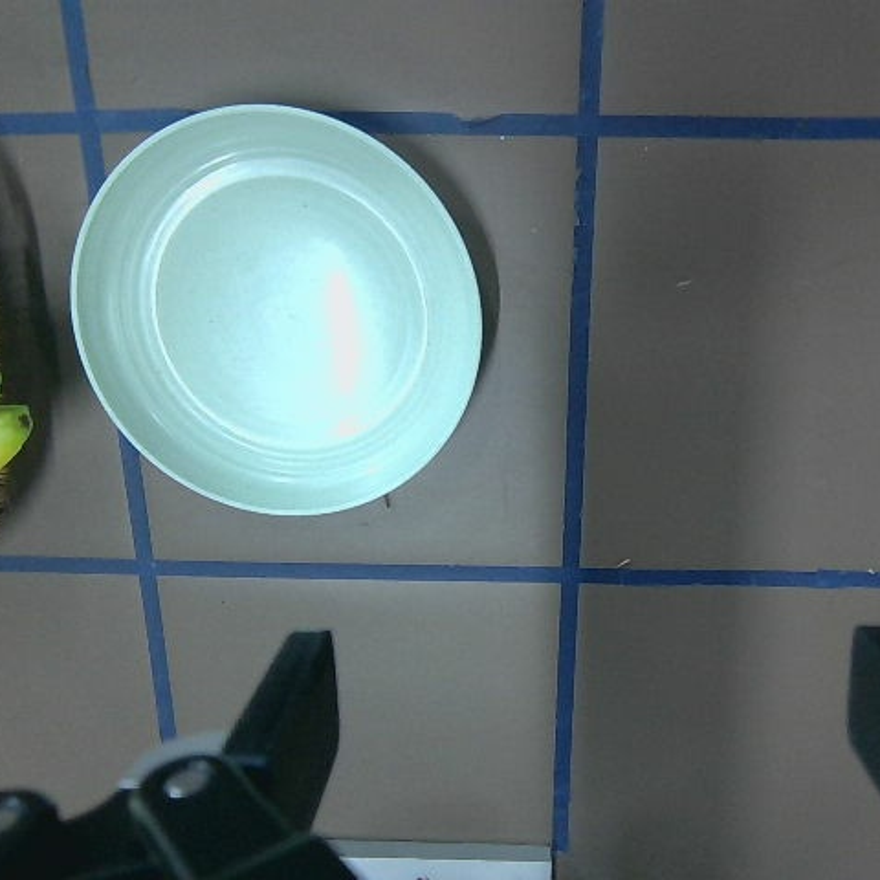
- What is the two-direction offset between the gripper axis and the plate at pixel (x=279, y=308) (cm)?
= left: 14.2 and up: 4.6
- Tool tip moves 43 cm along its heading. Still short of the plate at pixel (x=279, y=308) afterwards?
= No.
